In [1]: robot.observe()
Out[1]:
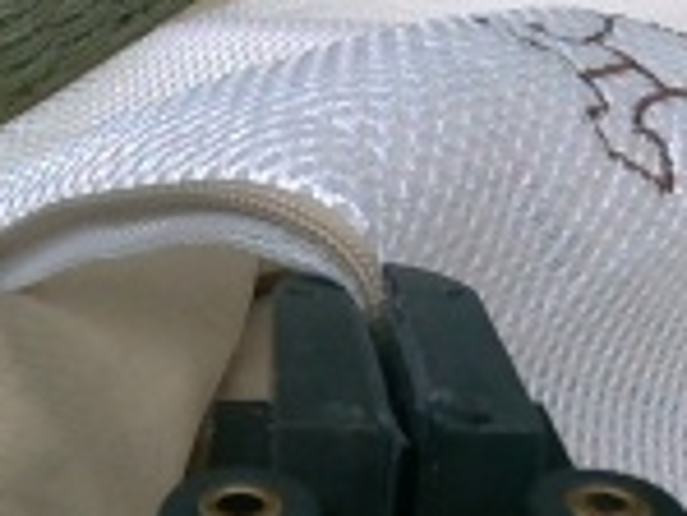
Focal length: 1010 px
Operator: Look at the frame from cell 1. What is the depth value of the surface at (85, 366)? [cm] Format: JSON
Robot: {"value_cm": 15.5}
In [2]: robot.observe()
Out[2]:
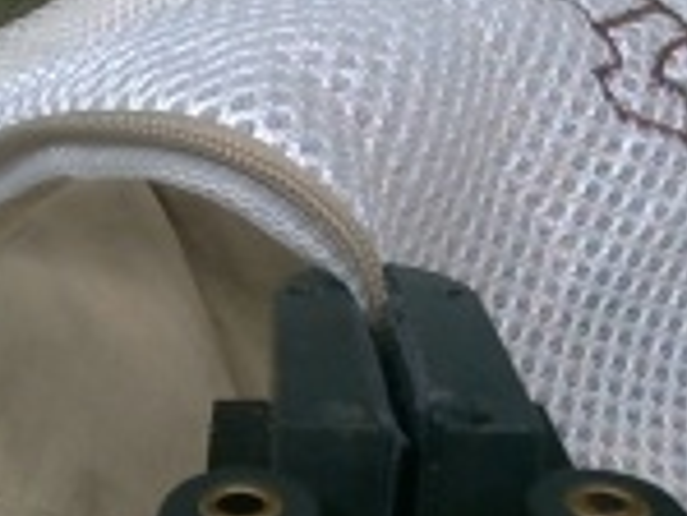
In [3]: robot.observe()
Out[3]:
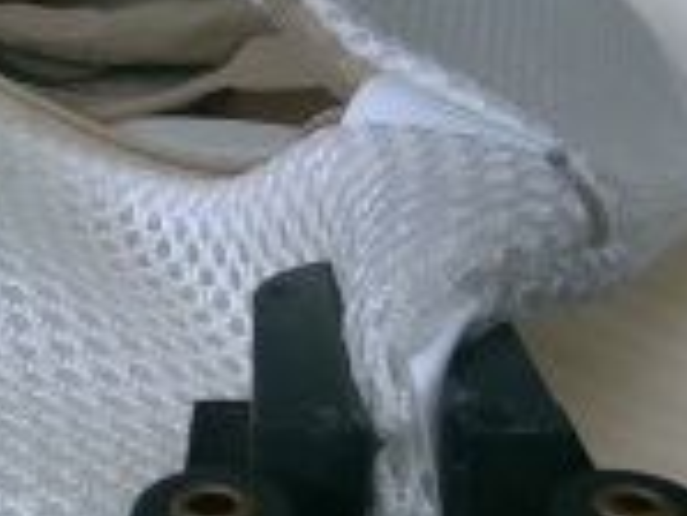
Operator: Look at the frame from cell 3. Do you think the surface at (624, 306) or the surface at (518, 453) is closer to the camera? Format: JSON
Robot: {"value": "surface at (518, 453)"}
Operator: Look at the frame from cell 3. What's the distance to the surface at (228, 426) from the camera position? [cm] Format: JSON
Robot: {"value_cm": 9.3}
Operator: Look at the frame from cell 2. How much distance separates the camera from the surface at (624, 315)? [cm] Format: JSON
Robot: {"value_cm": 19.1}
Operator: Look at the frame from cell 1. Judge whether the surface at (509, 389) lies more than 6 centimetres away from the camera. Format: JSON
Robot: {"value": true}
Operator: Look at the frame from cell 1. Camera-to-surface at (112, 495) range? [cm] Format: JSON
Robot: {"value_cm": 15.7}
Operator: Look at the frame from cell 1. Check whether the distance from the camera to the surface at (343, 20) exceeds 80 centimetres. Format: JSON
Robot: {"value": false}
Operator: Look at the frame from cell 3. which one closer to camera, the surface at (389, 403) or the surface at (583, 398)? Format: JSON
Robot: {"value": "surface at (389, 403)"}
